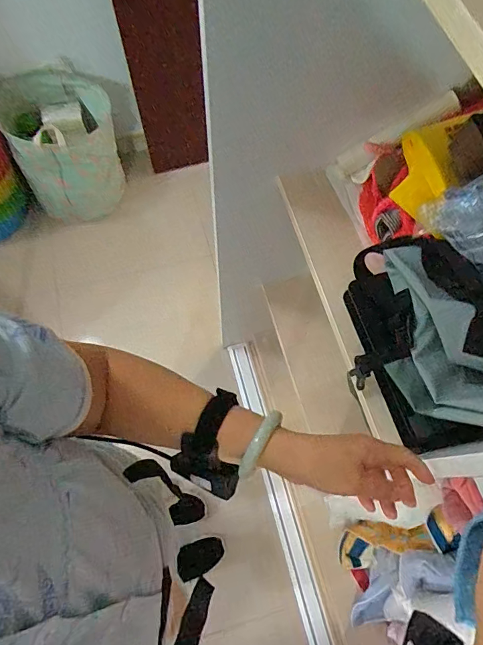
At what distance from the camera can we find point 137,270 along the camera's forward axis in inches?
67.26

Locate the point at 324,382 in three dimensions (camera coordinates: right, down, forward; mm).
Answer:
(233, 167, 1150)

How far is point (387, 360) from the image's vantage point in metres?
0.503

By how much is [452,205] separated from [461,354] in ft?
0.578

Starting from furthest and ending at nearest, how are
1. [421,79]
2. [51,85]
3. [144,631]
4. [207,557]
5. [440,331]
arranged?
[51,85] > [207,557] > [421,79] > [440,331] > [144,631]

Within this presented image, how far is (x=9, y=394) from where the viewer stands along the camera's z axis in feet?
0.859

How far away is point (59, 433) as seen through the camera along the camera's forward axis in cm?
31.8

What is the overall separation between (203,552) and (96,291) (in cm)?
107.2

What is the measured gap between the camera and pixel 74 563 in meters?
0.270

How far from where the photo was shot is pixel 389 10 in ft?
1.591

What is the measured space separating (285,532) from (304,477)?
1.006 meters

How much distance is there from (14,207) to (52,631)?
1.432 meters

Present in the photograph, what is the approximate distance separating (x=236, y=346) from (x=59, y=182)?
0.821 metres

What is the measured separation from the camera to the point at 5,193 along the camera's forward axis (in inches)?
52.16

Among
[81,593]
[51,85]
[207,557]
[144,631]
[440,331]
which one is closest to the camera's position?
[81,593]

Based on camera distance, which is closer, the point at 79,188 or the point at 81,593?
the point at 81,593

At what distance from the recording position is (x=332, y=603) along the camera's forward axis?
3.780 feet

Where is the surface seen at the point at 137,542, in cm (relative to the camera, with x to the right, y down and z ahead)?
(-9.0, 19.0, 35.9)

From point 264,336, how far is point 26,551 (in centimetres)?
117.6

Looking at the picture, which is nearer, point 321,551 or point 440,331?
point 440,331

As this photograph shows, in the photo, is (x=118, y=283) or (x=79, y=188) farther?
(x=118, y=283)

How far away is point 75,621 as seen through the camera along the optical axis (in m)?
0.258

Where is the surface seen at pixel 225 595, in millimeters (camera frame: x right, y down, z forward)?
(-46, 816, 1236)
